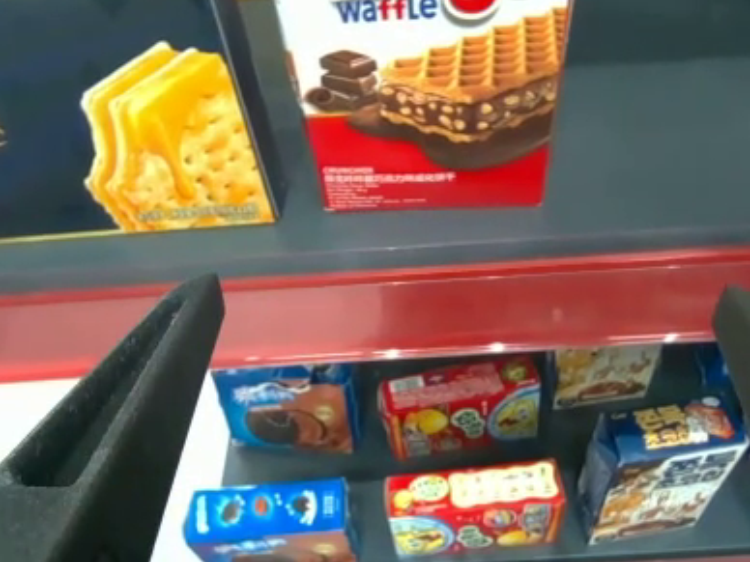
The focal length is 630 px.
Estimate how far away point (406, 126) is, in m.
0.237
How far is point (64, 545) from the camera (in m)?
0.071
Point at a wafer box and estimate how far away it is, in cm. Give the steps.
Location: (424, 58)
Edges: (298, 96), (557, 96)
Size in the image = 557 - 298 = 259 px
Physical size ≈ 9.3 cm
Distance from the camera = focal length * physical size / size in the image = 630 * 9.3 / 259 = 22.6 cm
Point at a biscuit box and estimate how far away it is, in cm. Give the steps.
Location: (480, 506)
Edges: (388, 518), (563, 499)
Size in the image = sqrt((563 - 388)^2 + (518 - 499)^2) = 176 px
Physical size ≈ 13.8 cm
Distance from the camera = focal length * physical size / size in the image = 630 * 13.8 / 176 = 49.4 cm
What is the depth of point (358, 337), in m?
0.263
